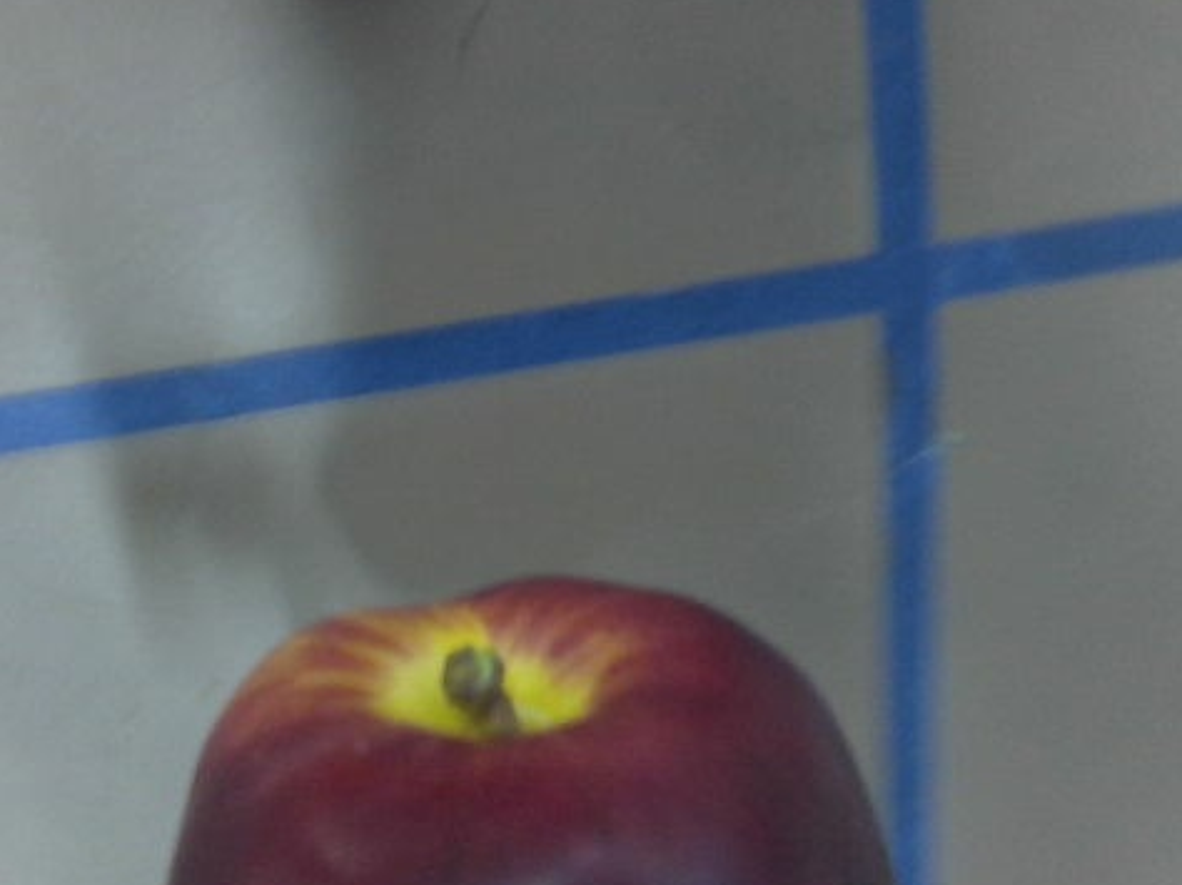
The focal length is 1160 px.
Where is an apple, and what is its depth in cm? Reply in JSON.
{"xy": [529, 826], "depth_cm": 12.5}
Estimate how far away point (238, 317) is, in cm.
20.9
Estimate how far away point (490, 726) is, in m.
0.14
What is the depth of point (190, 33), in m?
0.20
